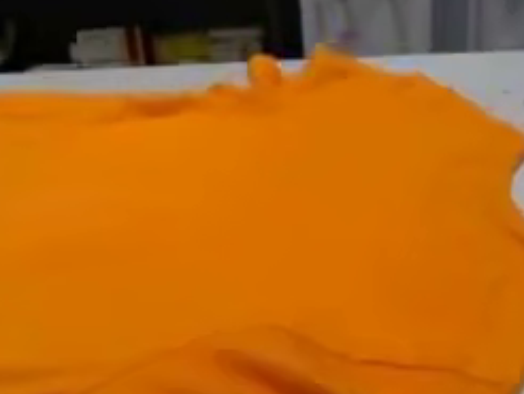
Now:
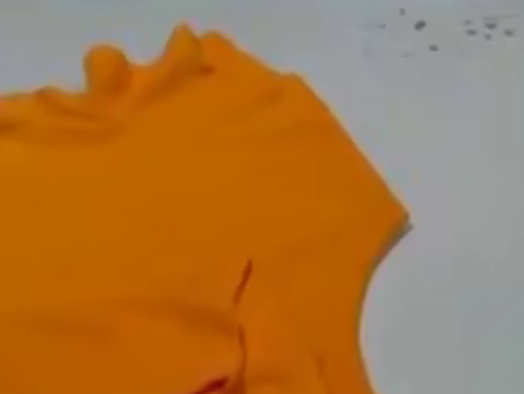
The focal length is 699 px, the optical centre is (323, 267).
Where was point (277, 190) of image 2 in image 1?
[442, 240]
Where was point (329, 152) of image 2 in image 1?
[482, 205]
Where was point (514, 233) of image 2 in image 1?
out of view
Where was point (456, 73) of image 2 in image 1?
out of view
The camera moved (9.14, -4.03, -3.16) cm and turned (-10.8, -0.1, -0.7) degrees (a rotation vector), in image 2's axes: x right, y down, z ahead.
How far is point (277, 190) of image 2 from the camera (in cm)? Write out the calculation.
Same point in image 1: (442, 240)
Lens distortion: small
Without the rotation = (442, 240) rotated by (10.8, 0.1, 0.7) degrees = (447, 107)
Parallax in x = 447 - 277 = 170 px
Pixels from centre = 447 - 323 = 124 px
Depth = (focal length × move right - pixels from centre × move ahead) / parallax = (699 × 9.14 - 124 × (-3.16)) / 170 = (6388.86 - (-391.84)) / 170 = 6780.7 / 170 = 39.9 cm
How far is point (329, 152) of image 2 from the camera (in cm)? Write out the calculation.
Same point in image 1: (482, 205)
Lens distortion: small
Without the rotation = (482, 205) rotated by (10.8, 0.1, 0.7) degrees = (491, 70)
Parallax in x = 491 - 329 = 162 px
Pixels from centre = 491 - 323 = 168 px
Depth = (focal length × move right - pixels from centre × move ahead) / parallax = (699 × 9.14 - 168 × (-3.16)) / 162 = (6388.86 - (-530.88)) / 162 = 6919.74 / 162 = 42.7 cm
